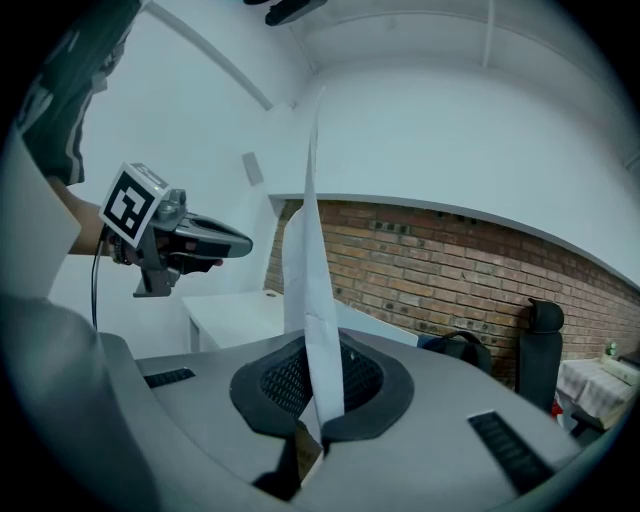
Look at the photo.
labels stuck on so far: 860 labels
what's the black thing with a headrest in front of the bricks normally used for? sitting on
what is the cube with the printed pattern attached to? it's on the grey and black handheld device on the left.
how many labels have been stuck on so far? 860 labels have been stuck on so far.
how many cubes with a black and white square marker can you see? just one
Which is nearer in depth, the spot at pixel (192,198) or the spot at pixel (444,201)? Tell me briefly. The spot at pixel (444,201).
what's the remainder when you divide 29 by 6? 5
